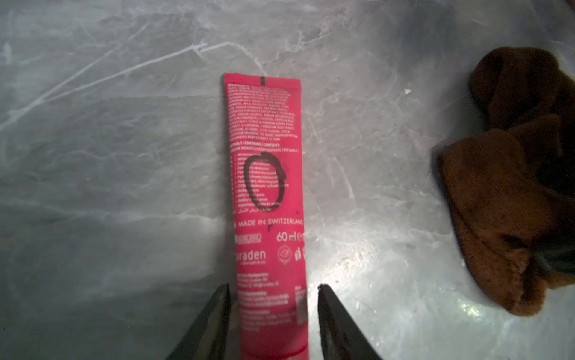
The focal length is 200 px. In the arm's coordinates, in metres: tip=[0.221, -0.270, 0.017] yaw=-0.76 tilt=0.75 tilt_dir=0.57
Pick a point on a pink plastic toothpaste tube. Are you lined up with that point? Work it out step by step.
Pink plastic toothpaste tube: at (264, 100)
Going straight down, the gripper lands at: (279, 294)
Gap right in the picture ≈ -0.010 m
Gap up in the picture ≈ 0.089 m
Picture right, in the arm's axes = (cos(yaw), sin(yaw)) = (cos(-0.76), sin(-0.76)) = (0.725, -0.689)
Picture up, in the arm's axes = (-sin(yaw), cos(yaw)) = (0.689, 0.725)
Move = gap right × picture right + gap up × picture up = -0.010 × (0.725, -0.689) + 0.089 × (0.689, 0.725) = (0.054, 0.071) m
New position = tip + move = (0.221, -0.270) + (0.054, 0.071) = (0.275, -0.199) m
Distance to move = √(0.054² + 0.071²) = 0.089 m
Lined up (within 0.02 m)? 0.089 ≥ 0.02, so no
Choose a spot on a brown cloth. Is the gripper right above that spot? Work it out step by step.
Brown cloth: at (508, 213)
Going straight down, the gripper lands at: (279, 294)
Gap right in the picture ≈ 0.126 m
Gap up in the picture ≈ 0.036 m
Picture right, in the arm's axes = (cos(yaw), sin(yaw)) = (cos(-0.76), sin(-0.76)) = (0.725, -0.689)
Picture up, in the arm's axes = (-sin(yaw), cos(yaw)) = (0.689, 0.725)
Move = gap right × picture right + gap up × picture up = 0.126 × (0.725, -0.689) + 0.036 × (0.689, 0.725) = (0.116, -0.061) m
New position = tip + move = (0.221, -0.270) + (0.116, -0.061) = (0.337, -0.331) m
Distance to move = √(0.116² + (-0.061)²) = 0.131 m
Lined up (within 0.02 m)? 0.131 ≥ 0.02, so no
